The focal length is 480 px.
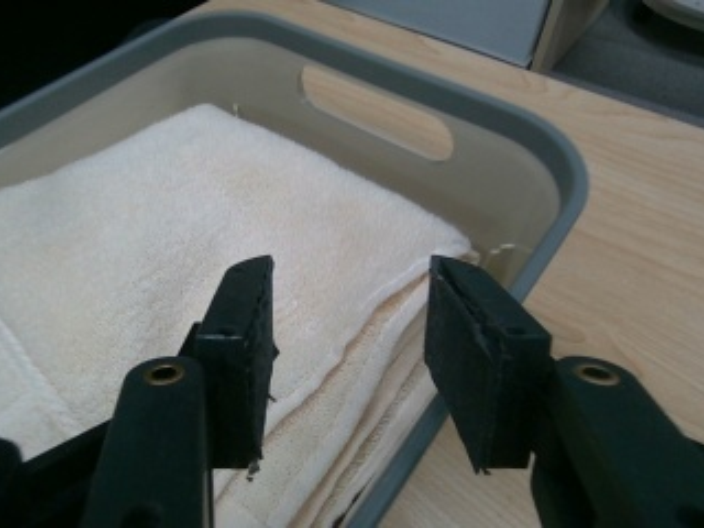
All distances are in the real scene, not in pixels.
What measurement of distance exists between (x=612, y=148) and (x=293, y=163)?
211 mm

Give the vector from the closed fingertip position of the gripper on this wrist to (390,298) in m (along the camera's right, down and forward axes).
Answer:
(0.013, 0.004, 0.042)

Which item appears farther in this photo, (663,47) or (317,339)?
(663,47)

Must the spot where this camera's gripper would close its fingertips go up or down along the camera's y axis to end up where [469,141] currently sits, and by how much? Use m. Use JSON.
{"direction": "up", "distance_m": 0.053}

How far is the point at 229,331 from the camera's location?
0.07 metres

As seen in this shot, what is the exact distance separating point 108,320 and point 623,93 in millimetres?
1505

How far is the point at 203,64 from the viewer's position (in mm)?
230

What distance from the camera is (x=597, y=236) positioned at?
0.840 ft

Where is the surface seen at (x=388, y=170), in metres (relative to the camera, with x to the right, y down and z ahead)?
(0.016, -0.043, 0.221)

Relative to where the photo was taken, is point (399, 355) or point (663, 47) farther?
point (663, 47)

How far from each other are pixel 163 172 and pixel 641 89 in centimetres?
149.3

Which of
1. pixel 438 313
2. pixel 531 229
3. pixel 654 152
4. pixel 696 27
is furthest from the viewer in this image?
pixel 696 27

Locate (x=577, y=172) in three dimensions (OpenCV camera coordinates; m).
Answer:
(0.070, -0.028, 0.154)

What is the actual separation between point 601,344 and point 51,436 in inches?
8.29

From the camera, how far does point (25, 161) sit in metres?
0.18

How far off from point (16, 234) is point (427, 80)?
6.24 inches

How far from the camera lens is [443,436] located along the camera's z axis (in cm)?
19.1

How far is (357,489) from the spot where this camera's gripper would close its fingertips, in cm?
5.1

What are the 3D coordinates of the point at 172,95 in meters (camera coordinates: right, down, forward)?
(-0.088, -0.083, 0.228)

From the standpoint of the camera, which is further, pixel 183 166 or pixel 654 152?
pixel 654 152

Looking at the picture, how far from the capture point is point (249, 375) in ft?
0.24

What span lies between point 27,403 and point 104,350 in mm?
21

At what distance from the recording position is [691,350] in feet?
0.71

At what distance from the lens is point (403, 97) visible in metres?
0.19

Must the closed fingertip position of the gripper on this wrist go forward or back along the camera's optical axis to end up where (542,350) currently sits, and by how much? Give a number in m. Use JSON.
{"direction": "back", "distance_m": 0.041}

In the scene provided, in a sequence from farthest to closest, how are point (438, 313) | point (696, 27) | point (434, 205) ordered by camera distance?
point (696, 27)
point (434, 205)
point (438, 313)

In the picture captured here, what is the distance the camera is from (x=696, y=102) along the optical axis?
1.30 meters
